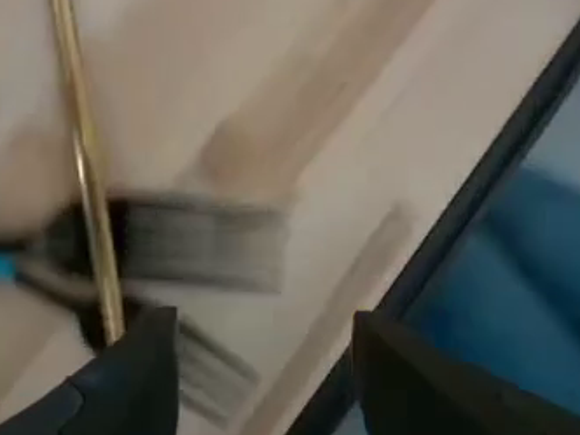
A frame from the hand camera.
How far does the TCP still need to travel forward to reach the level of the gold fork seen at (x=91, y=187) in centimetres? Leave out the unit.
5.3

Is the gold fork seen at (x=91, y=187) right of the gripper or left of it?
left

